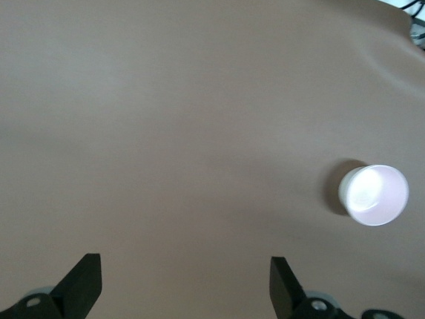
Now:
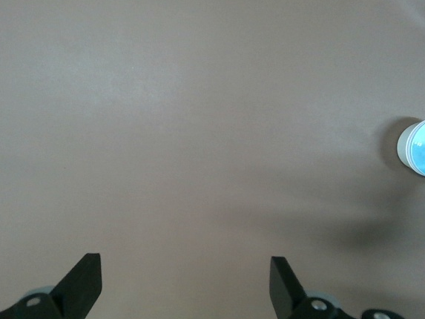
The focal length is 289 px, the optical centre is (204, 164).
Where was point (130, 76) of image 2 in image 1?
[60, 83]
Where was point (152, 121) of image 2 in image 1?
[81, 136]
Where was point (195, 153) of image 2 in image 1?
[126, 175]
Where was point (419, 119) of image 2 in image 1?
[364, 163]
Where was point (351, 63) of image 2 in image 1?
[301, 97]
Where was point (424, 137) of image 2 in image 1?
[365, 183]
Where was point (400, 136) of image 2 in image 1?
[345, 175]
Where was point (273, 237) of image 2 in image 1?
[203, 271]
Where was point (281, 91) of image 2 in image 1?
[225, 118]
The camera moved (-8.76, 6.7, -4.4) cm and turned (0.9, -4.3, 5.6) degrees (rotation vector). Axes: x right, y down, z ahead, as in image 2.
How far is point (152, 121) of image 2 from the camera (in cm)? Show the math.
In image 1: (81, 136)
Lens distortion: small
Without the rotation = (81, 136) rotated by (-0.9, 4.3, -5.6) degrees = (104, 152)
Parallax in x = 104 - 152 = -48 px
Pixels from centre = 104 - 204 = -100 px
Depth = (focal length * move right - pixels from centre * move ahead) / parallax = (289 * (-8.76) - (-100) * (-4.4)) / (-48) = (-2531.64 - 440) / (-48) = -2971.64 / (-48) = 61.9 cm
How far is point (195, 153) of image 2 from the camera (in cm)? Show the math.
In image 1: (126, 175)
Lens distortion: small
Without the rotation = (126, 175) rotated by (-0.9, 4.3, -5.6) degrees = (150, 186)
Parallax in x = 150 - 195 = -45 px
Pixels from centre = 150 - 204 = -54 px
Depth = (focal length * move right - pixels from centre * move ahead) / parallax = (289 * (-8.76) - (-54) * (-4.4)) / (-45) = (-2531.64 - 237.6) / (-45) = -2769.24 / (-45) = 61.5 cm
